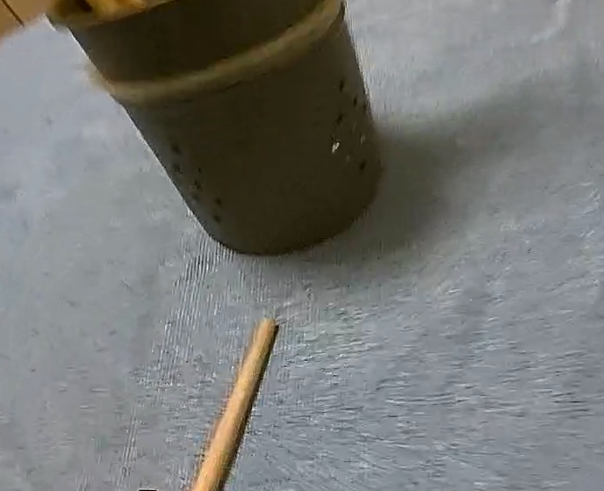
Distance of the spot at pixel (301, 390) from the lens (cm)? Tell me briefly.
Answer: Relative to the camera, the spot at pixel (301, 390) sits at a depth of 15.1 centimetres.
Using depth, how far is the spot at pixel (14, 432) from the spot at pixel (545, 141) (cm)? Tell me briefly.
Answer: The spot at pixel (14, 432) and the spot at pixel (545, 141) are 22.6 centimetres apart.
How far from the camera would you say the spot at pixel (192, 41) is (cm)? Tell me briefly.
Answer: From the lens, the spot at pixel (192, 41) is about 12.1 centimetres away.
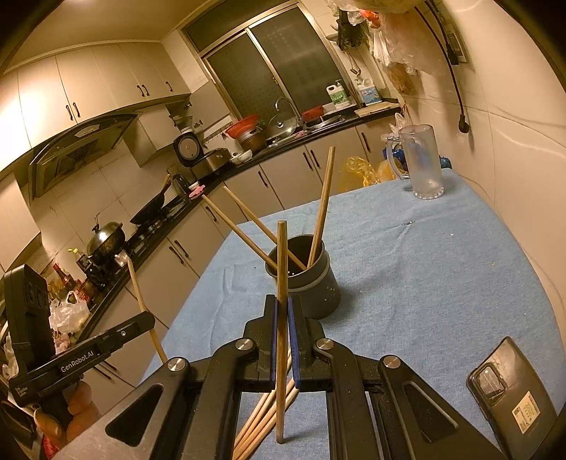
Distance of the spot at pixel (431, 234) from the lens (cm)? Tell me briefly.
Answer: Relative to the camera, the spot at pixel (431, 234) sits at a depth of 30.9 centimetres.
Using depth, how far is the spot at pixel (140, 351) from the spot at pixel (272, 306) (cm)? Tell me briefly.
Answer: The spot at pixel (140, 351) and the spot at pixel (272, 306) are 109.5 centimetres apart.
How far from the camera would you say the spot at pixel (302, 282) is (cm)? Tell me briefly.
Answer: From the lens, the spot at pixel (302, 282) is about 25.5 centimetres away.
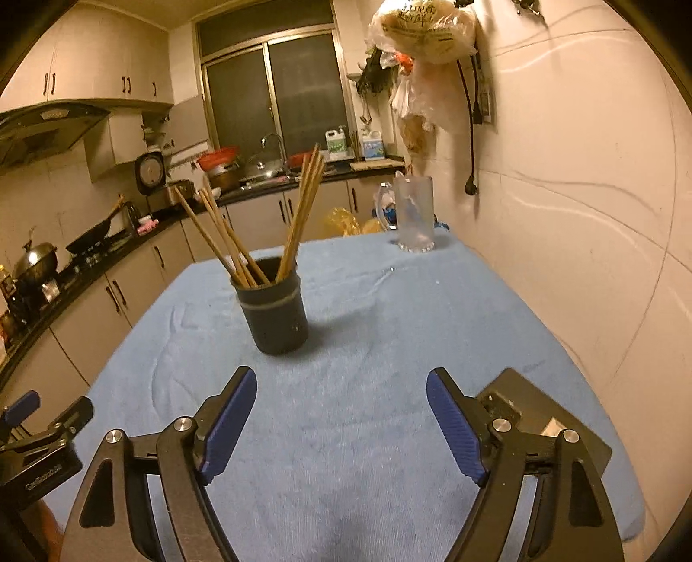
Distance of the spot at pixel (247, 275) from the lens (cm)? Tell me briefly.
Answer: Relative to the camera, the spot at pixel (247, 275) sits at a depth of 31.0 centimetres.
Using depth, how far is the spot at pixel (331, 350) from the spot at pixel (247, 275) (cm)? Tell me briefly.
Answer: The spot at pixel (331, 350) and the spot at pixel (247, 275) are 13.8 centimetres apart.
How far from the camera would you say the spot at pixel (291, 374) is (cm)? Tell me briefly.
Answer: From the lens, the spot at pixel (291, 374) is about 29.3 centimetres away.
